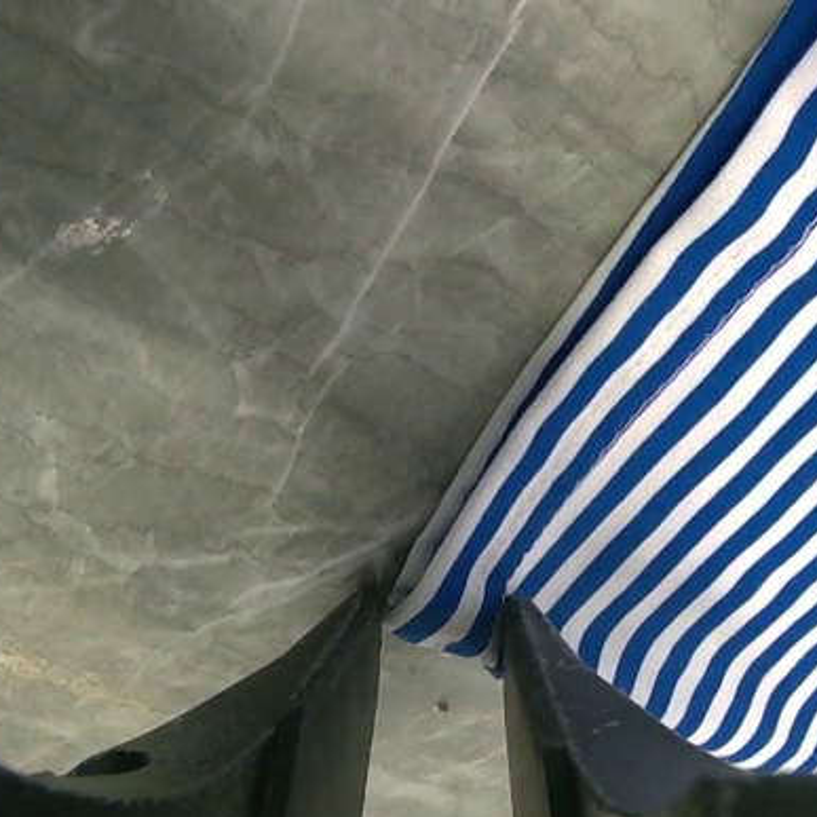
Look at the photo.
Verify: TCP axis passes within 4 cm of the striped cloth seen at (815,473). no
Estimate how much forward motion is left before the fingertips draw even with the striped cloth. 1.9 cm
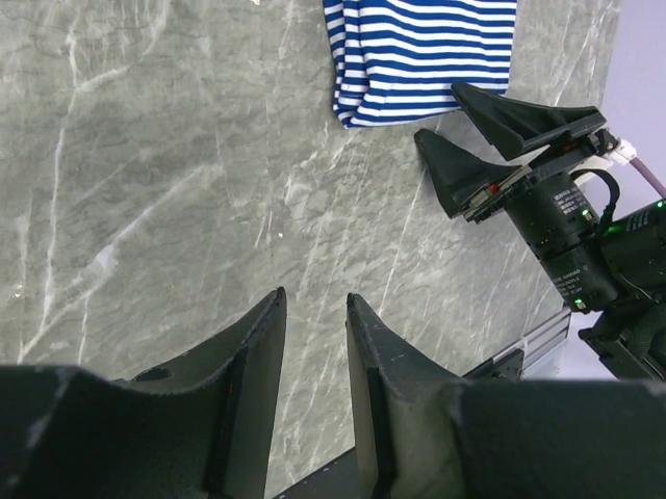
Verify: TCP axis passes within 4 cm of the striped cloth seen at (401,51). no
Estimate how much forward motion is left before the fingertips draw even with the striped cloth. 22.7 cm
